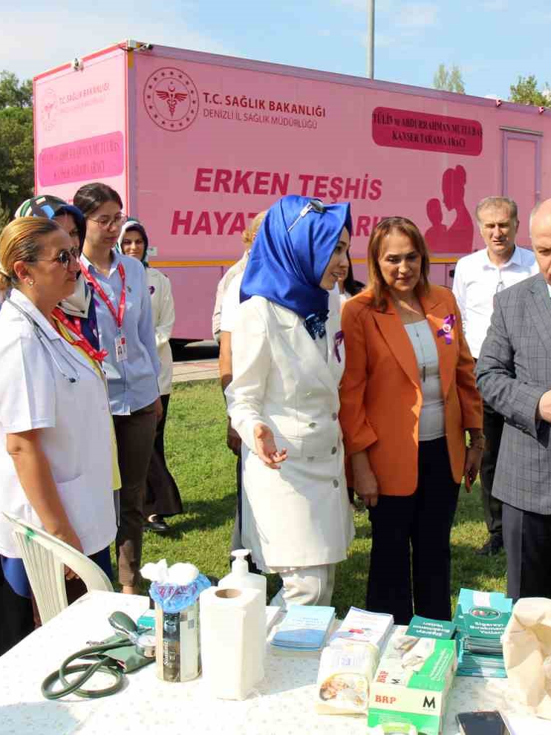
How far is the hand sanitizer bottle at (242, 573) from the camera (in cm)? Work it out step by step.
Edges: (219, 581), (266, 599)
Actual size ≈ 11.1 cm
Size in pixels = √((266 - 219)² + (599 - 581)²) = 50 px
Focal length ≈ 810 px
Depth = focal length · actual size / size in pixels = 810 · 11.1 / 50 = 179.8 cm
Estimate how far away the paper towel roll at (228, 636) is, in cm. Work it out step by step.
Edges: (232, 587), (232, 699)
Actual size ≈ 22.9 cm
Size in pixels = 699 - 587 = 112 px
Depth = focal length · actual size / size in pixels = 810 · 22.9 / 112 = 165.6 cm
